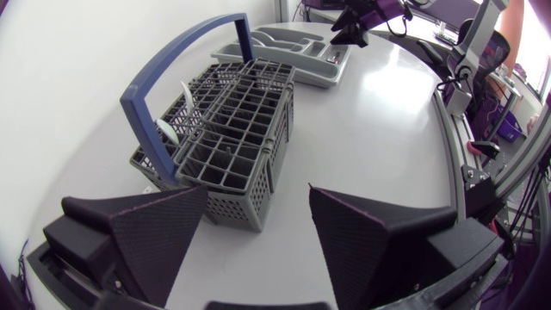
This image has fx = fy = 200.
How much further from the camera does the point at (377, 113) appear to be than the point at (234, 113)?
A) 12.1 inches
B) 6.7 inches
C) 3.7 inches
D) 22.0 inches
Answer: B
How much further from the camera does the point at (328, 21) appear to be than the point at (363, 80)?
A) 13.0 inches
B) 23.5 inches
Answer: B
How much further from the camera does the point at (287, 190) appear to be than the point at (150, 174)?
A) 8.3 inches
B) 17.0 inches
C) 4.1 inches
Answer: C
How much further from the camera does the point at (314, 81) appear to be than the basket located at (232, 129)?
A) 14.6 inches
B) 9.5 inches
Answer: B
I'm wondering how far the basket located at (232, 129) is from the point at (150, 174).
A) 3.9 inches
B) 2.3 inches
Answer: A
